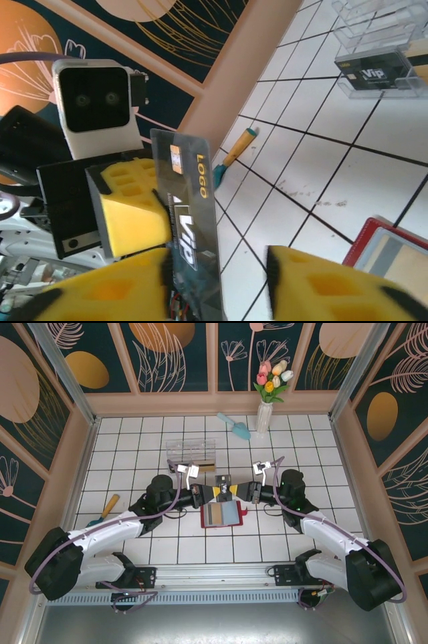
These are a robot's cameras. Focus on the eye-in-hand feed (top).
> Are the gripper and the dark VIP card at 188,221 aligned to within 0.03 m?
yes
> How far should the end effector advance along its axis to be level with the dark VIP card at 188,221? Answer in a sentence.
The dark VIP card at 188,221 lies ahead of the gripper tips, along the gripper axis, by 2 cm.
